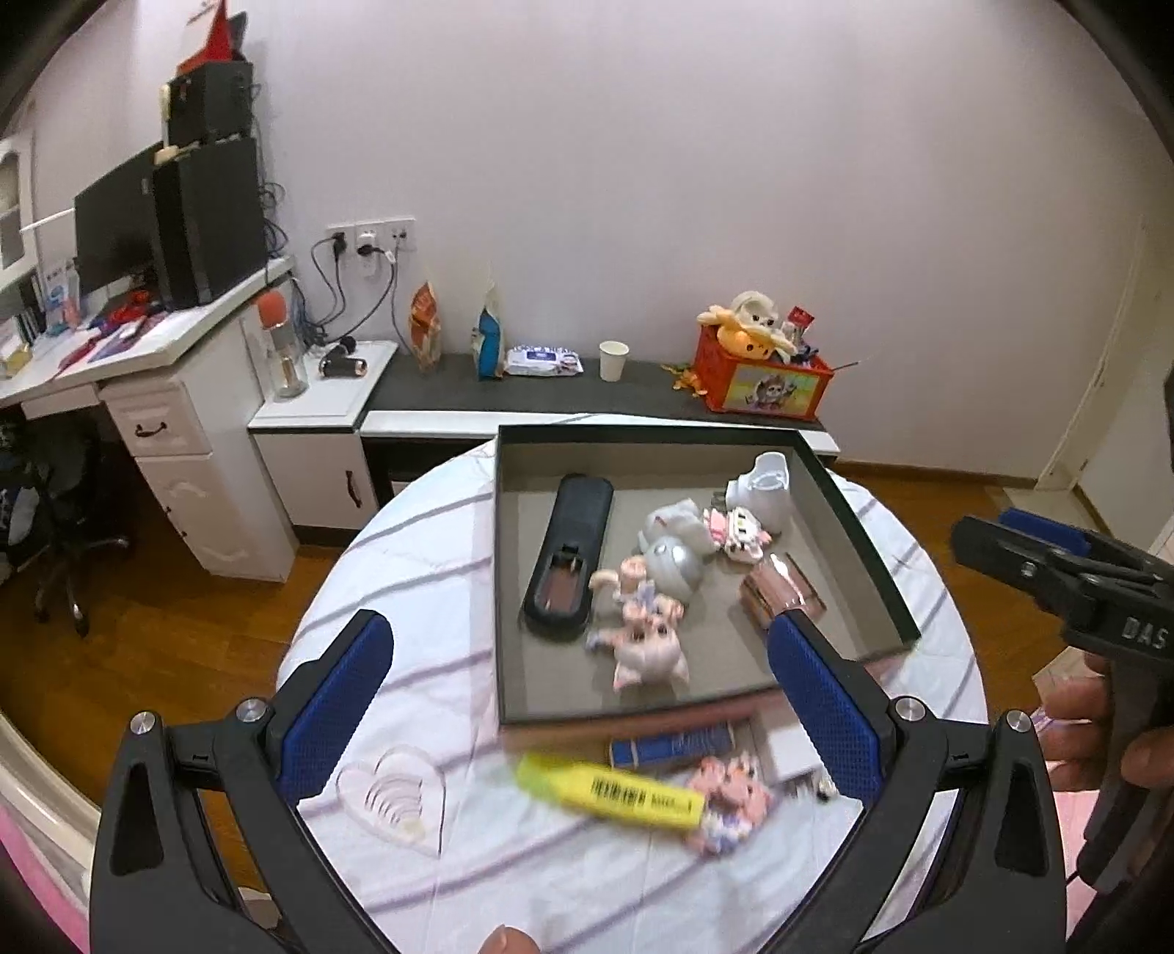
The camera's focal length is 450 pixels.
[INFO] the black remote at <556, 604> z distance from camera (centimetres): 29
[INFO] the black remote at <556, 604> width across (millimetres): 42
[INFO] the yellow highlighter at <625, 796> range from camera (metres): 0.20
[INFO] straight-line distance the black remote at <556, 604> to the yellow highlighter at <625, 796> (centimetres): 13
